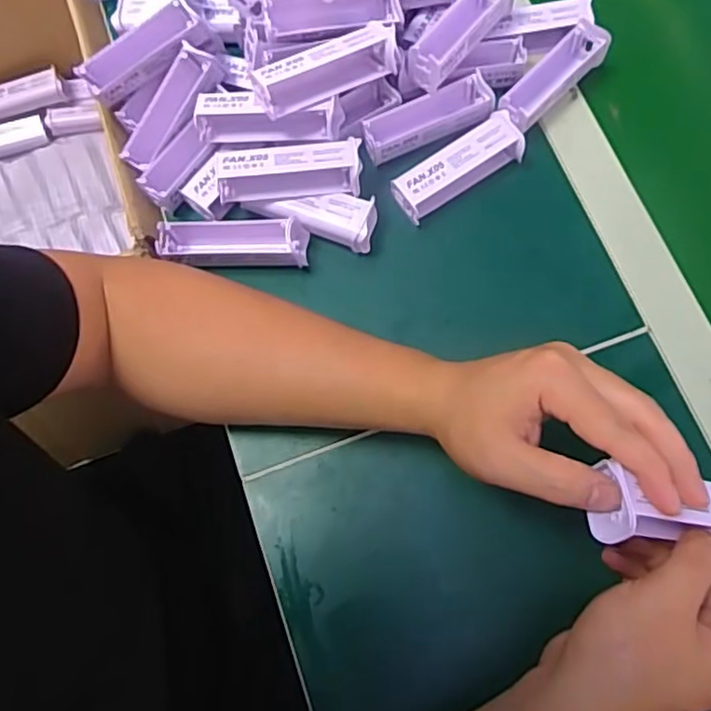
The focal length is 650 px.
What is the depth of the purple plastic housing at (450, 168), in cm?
48.6
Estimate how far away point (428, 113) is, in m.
0.480
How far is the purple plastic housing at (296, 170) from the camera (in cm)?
45.7
